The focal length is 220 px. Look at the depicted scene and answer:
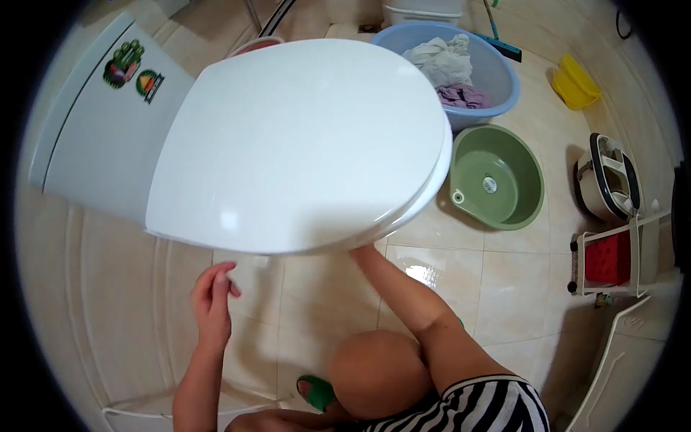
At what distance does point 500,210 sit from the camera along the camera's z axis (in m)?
0.588

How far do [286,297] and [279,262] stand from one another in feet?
0.351

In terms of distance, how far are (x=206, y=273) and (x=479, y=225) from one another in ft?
2.223

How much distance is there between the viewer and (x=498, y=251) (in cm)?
56.4

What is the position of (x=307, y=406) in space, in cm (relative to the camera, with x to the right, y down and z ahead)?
(-14.0, 59.0, 49.5)

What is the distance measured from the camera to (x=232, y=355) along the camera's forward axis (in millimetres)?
617

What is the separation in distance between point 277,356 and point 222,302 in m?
0.489

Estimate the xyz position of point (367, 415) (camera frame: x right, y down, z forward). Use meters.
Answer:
(0.023, 0.309, 0.243)

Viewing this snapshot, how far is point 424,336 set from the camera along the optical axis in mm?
333

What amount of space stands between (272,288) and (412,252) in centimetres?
43.6

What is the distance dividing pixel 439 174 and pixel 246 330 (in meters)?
0.744

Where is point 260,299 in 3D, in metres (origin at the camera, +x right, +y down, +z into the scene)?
(-0.292, 0.261, 0.634)

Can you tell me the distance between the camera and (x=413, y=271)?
59.4cm

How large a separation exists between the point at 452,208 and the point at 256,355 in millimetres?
799

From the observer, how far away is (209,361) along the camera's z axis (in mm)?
215

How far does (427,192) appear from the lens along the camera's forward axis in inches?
9.43

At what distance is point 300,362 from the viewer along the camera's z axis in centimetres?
56.5

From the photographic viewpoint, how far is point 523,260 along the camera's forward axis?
52.4 centimetres
